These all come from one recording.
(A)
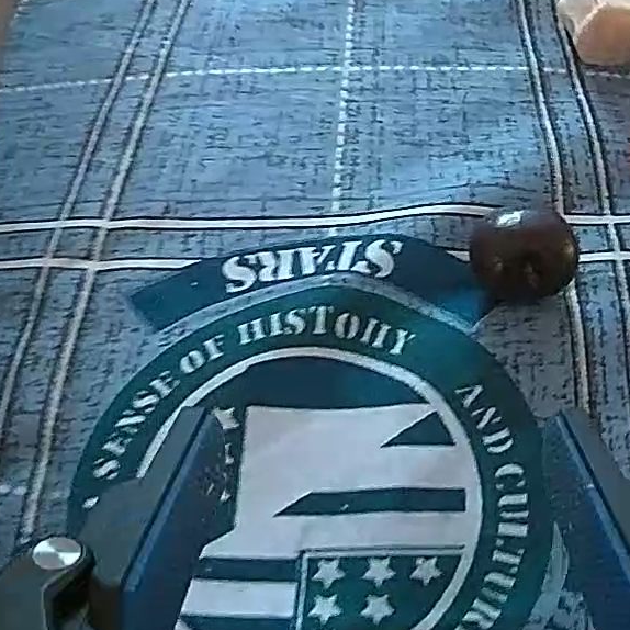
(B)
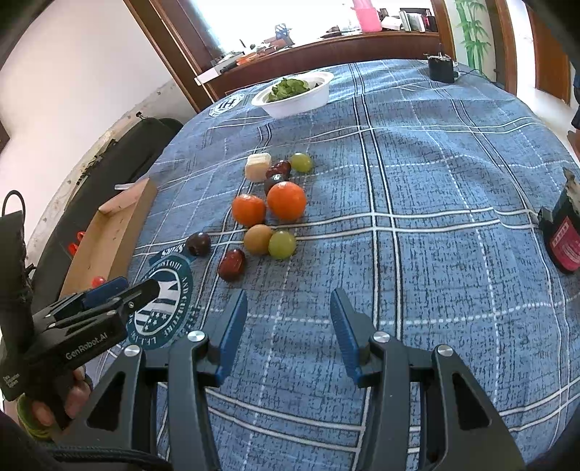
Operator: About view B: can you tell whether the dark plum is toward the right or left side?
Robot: left
